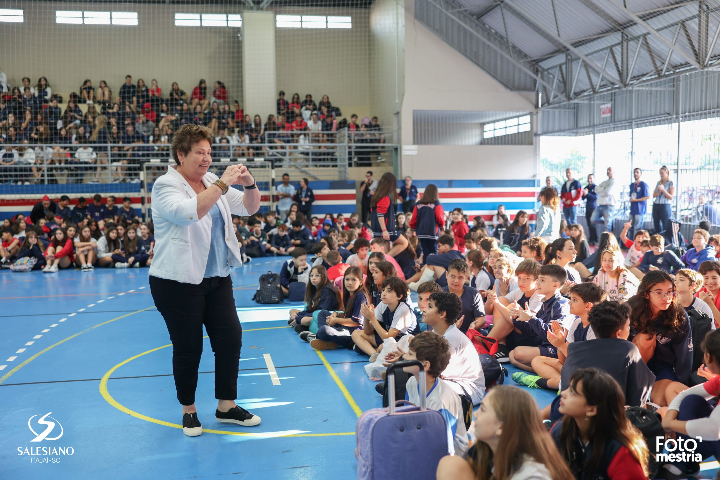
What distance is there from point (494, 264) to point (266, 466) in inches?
146

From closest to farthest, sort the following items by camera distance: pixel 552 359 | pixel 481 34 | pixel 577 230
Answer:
pixel 552 359
pixel 577 230
pixel 481 34

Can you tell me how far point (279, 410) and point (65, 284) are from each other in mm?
7886

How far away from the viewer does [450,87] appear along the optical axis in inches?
706

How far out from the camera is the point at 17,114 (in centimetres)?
1730

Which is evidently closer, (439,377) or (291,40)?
(439,377)

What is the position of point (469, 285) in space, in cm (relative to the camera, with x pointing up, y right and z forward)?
(-51, 123, 645)

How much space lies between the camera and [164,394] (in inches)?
184

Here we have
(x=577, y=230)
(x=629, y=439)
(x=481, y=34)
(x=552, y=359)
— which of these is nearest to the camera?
(x=629, y=439)

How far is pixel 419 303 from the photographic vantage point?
15.6 ft

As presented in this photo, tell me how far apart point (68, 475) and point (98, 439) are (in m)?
0.49

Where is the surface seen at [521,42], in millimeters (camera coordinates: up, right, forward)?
(5900, 4828, 17188)

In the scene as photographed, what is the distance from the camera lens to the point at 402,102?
58.4 ft

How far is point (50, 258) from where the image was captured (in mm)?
12258

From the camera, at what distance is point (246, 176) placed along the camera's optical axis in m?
3.56

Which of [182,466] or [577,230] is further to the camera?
[577,230]

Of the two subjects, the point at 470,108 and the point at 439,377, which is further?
the point at 470,108

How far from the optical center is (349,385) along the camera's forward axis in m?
4.84

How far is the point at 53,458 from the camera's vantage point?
3.52 meters

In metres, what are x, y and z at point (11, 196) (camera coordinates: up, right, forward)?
(1.16, -9.31, 15.34)

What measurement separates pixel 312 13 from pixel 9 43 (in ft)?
31.8

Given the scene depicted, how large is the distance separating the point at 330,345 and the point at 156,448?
2600mm

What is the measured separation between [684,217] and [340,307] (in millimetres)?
10110
